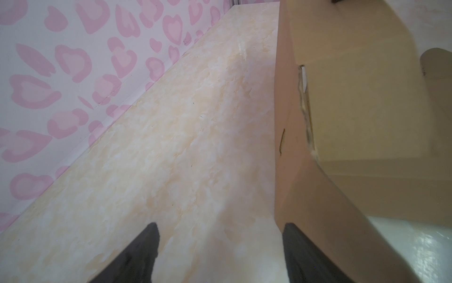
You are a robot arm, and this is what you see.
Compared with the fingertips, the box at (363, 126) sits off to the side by 7.1 cm right.
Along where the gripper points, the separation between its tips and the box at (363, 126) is 1.1 cm.
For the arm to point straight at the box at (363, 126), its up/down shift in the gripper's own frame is 5.9 cm up.
